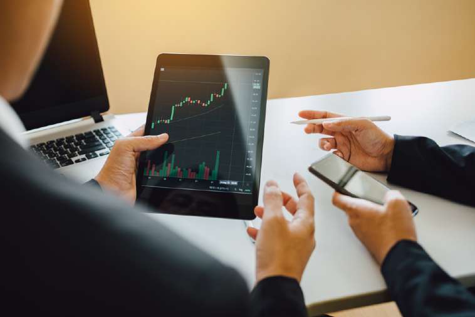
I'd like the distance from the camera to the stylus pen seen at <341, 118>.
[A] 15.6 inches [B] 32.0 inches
B
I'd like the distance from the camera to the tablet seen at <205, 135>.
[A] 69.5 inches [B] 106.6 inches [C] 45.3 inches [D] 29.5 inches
D
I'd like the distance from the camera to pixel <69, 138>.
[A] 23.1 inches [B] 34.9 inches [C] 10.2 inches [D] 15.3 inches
B
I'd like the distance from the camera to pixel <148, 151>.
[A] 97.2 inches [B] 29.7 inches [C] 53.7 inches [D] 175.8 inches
B
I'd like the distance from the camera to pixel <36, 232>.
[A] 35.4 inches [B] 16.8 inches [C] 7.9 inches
B
